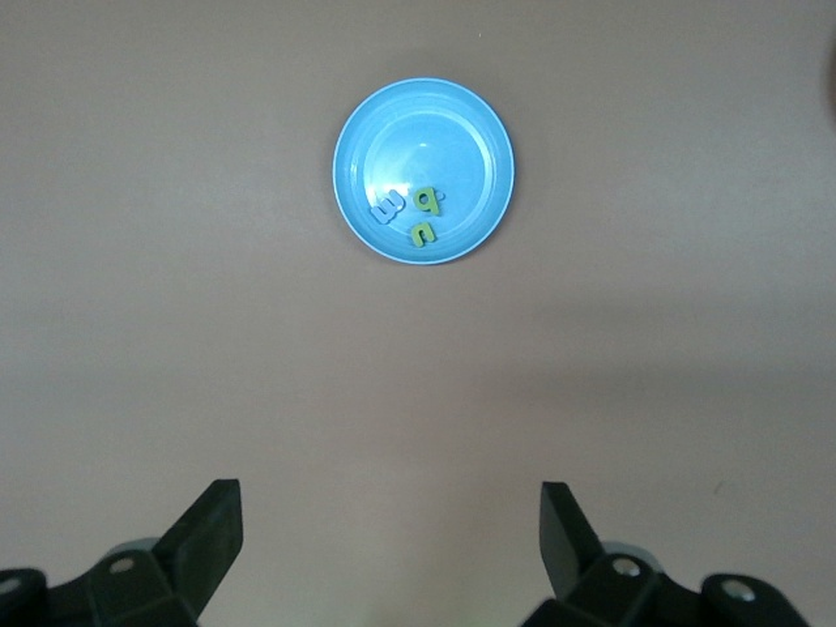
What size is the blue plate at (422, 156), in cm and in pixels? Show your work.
Physical span ≈ 19.8 cm
Edges: (423, 79), (423, 263)
Span in pixels = 263 - 79 = 184 px
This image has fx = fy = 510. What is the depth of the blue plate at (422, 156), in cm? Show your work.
Depth = focal length * physical span / span in pixels = 510 * 19.8 / 184 = 54.9 cm
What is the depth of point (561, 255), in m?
0.582
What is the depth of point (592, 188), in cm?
56.9
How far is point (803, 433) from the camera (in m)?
0.599
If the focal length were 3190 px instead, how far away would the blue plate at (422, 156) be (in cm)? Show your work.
Depth = focal length * physical span / span in pixels = 3190 * 19.8 / 184 = 343.3 cm
